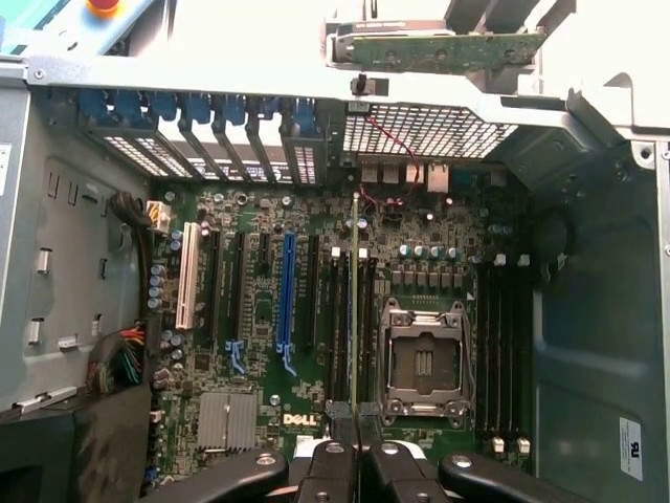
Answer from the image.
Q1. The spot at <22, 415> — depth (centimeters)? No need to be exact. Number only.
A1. 21

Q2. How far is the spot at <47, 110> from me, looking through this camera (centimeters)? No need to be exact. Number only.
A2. 22

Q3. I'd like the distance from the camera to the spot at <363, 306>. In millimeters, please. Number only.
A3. 345

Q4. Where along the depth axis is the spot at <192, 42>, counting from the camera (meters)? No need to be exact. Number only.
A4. 0.39

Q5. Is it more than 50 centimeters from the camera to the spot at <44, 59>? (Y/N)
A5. N

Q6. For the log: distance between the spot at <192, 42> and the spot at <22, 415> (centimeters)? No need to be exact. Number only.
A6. 33

